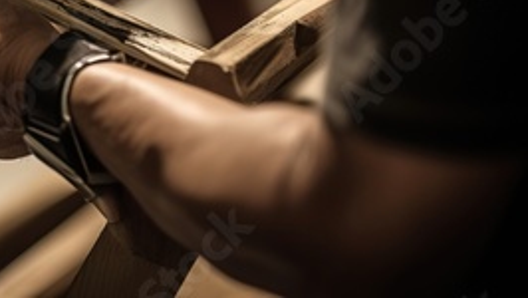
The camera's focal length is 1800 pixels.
**Please report the distance between the lens and the point at <378, 136>.**
867 mm

**Is the point at <409, 120> nearer the camera than the point at <72, 50>, or is it the reverse?**
The point at <409, 120>

**I'm trying to figure out how much farther back the notched wood piece at pixel <270, 44> is than the point at <507, 24>. Any idea?**
184 mm

**How far off is the wristwatch from whoever took this picture?**
990 mm

**How far do you reckon the notched wood piece at pixel <270, 44> is from the wristwatch at pixel <58, 118>?**
143 mm

**What is the true 3D distance from the point at <72, 50> to the point at <409, 120>?**
219 mm

